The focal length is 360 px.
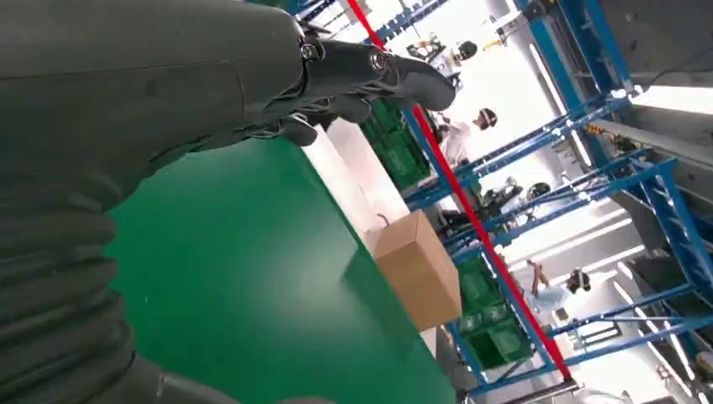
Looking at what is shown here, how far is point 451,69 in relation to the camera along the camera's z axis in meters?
3.059

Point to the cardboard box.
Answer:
(415,270)

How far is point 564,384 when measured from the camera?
2261 millimetres

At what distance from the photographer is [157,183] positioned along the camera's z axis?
1.276 ft

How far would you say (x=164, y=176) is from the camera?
403 mm

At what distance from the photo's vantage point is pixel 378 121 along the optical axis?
6.213 feet

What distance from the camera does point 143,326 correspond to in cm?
30.2
